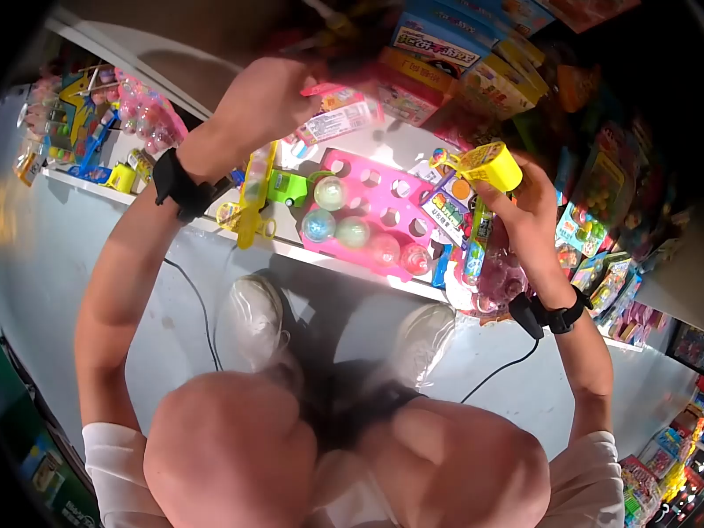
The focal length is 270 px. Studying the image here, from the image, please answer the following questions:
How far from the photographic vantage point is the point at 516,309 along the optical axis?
11.54 inches

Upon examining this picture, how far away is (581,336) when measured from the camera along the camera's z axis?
0.23 m

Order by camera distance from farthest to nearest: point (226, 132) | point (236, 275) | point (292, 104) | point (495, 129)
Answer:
point (236, 275)
point (495, 129)
point (292, 104)
point (226, 132)

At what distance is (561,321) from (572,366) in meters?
0.08

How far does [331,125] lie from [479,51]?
7.94 inches

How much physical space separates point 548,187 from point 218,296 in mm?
580

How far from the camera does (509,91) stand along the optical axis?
0.835ft

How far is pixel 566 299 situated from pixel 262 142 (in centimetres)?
33.6

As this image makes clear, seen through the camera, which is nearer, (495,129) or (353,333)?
(495,129)

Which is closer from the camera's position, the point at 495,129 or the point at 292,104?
the point at 292,104

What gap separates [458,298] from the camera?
394mm

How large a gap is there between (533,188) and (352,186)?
8.88 inches

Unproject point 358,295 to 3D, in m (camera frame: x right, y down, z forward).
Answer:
(0.013, 0.065, 0.559)

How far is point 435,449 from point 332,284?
0.39 metres

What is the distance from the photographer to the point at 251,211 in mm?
334

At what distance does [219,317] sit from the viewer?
530mm

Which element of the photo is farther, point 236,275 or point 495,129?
point 236,275

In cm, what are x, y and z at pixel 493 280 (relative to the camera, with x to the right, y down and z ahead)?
(21.4, 2.5, 37.2)

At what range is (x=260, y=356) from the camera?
45.5 cm

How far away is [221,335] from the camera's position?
1.753 ft

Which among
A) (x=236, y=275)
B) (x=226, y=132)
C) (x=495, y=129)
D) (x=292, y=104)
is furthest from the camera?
(x=236, y=275)

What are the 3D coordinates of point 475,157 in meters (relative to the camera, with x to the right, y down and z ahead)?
(0.120, -0.106, 0.232)

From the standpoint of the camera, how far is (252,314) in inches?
17.99
